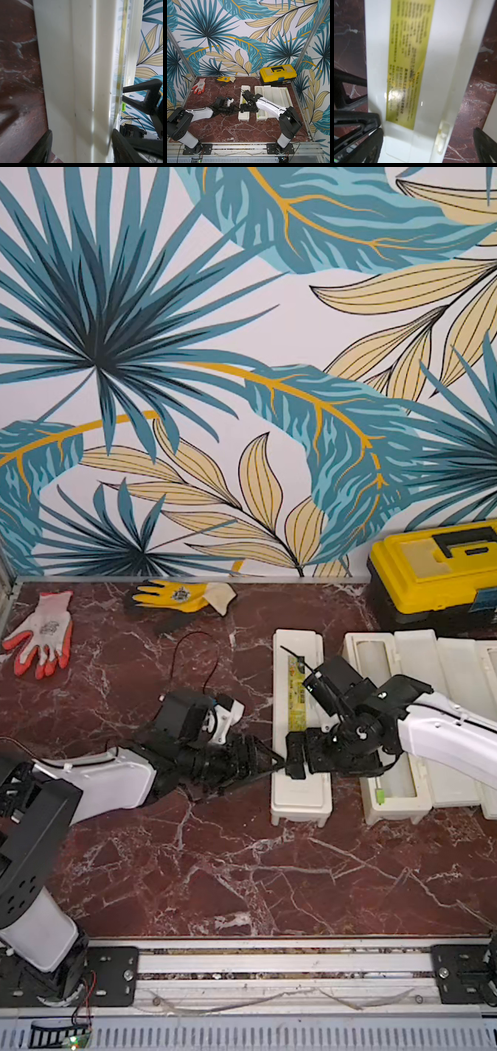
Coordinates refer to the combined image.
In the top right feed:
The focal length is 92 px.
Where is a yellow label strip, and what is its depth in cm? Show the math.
Pixel: (409, 63)
Edge pixels: (388, 59), (424, 65)
Span in the image = sqrt((424 - 388)^2 + (65 - 59)^2) = 36 px
Physical span ≈ 2.9 cm
Depth = focal length * physical span / span in the image = 92 * 2.9 / 36 = 7.4 cm
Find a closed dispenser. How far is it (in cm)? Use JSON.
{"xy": [442, 56], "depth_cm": 6.4}
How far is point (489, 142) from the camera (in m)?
0.07
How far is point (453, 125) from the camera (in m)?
0.09
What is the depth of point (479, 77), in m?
0.14
